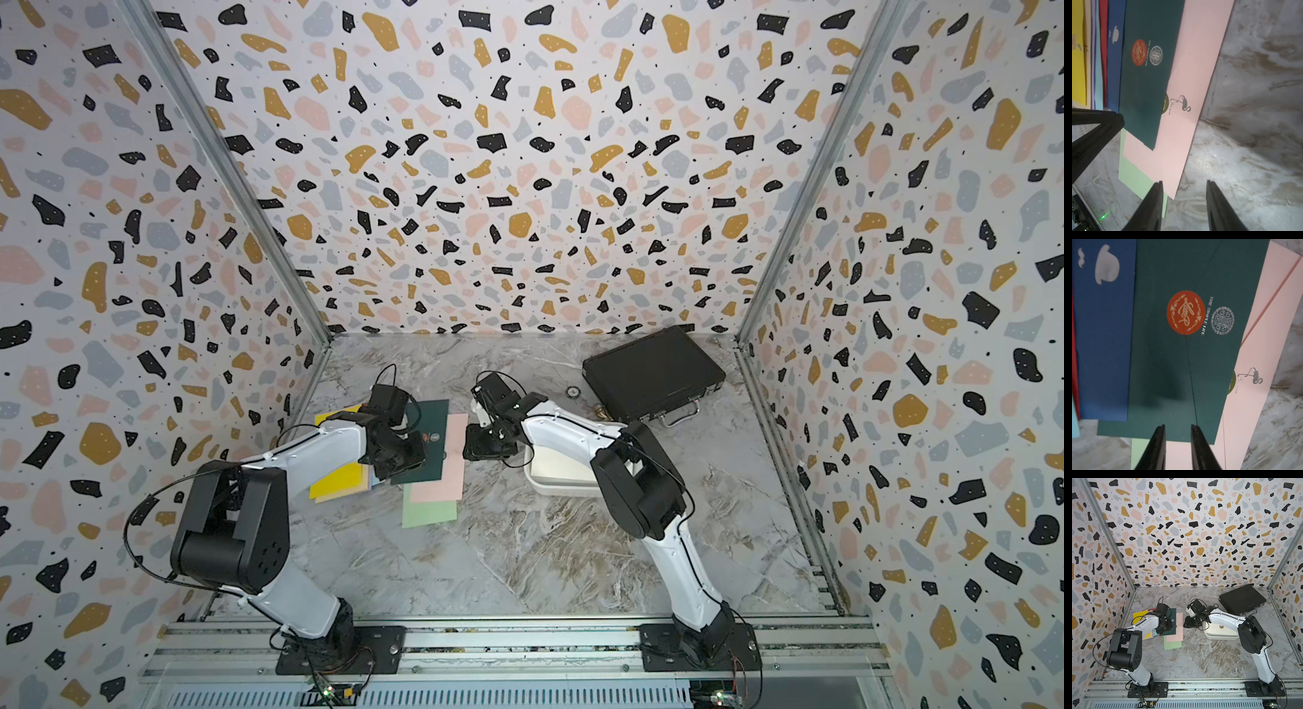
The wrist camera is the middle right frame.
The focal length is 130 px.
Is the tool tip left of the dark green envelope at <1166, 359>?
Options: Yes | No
No
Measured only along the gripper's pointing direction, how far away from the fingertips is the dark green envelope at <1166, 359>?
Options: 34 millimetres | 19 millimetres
34 millimetres
